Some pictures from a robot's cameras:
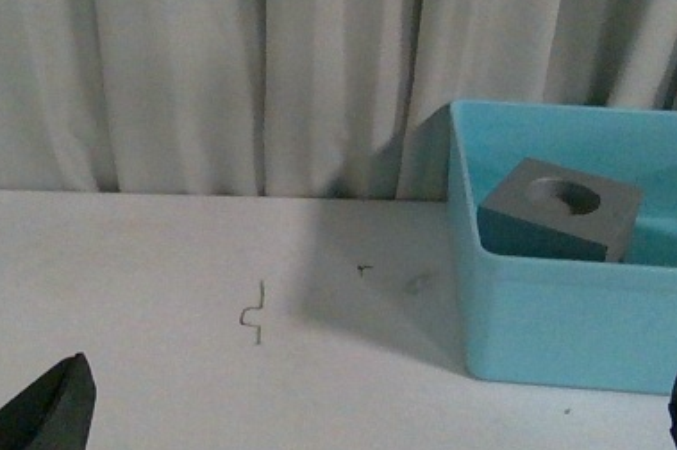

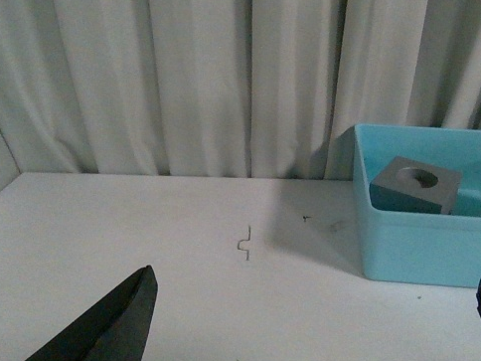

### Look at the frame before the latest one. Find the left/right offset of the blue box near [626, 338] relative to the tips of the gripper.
18.6 centimeters right

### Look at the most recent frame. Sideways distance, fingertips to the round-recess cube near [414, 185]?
16.7 centimeters right

